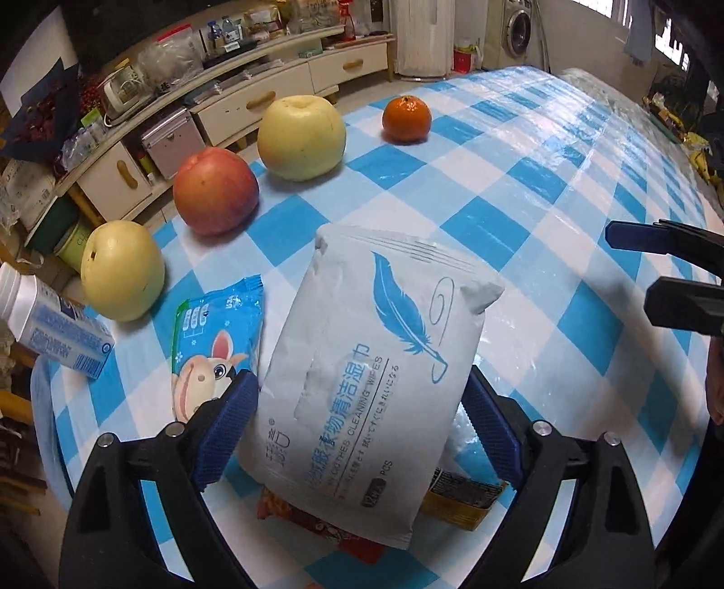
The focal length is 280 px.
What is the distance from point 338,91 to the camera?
4.126 feet

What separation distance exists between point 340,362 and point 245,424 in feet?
0.154

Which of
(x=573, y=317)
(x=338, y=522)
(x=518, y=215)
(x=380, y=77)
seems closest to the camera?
(x=338, y=522)

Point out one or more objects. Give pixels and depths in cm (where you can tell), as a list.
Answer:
- red wrapper (316, 521): 10.8 cm
- blue cartoon-pig wrapper (212, 330): 14.8 cm
- yellow-black wrapper (461, 498): 10.4 cm
- red apple (215, 190): 17.5 cm
- pale pear (122, 272): 14.8 cm
- small milk bottle (54, 330)

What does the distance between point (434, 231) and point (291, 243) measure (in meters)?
0.108

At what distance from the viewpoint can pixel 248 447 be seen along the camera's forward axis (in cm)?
11.2

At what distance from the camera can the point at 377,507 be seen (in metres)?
0.089

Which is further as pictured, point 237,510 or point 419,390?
point 237,510

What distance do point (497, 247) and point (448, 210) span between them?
0.050m

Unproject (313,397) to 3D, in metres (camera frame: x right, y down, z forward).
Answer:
(-0.017, 0.040, 0.104)

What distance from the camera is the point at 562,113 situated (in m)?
0.307

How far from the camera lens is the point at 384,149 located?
0.828ft

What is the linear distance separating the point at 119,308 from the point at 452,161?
1.055 feet

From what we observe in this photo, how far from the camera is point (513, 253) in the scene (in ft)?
0.603

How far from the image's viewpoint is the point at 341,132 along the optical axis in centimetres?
20.8

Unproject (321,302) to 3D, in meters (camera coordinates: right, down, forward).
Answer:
(-0.015, 0.003, 0.117)

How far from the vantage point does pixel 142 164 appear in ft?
2.554

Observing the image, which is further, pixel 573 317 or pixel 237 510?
pixel 573 317
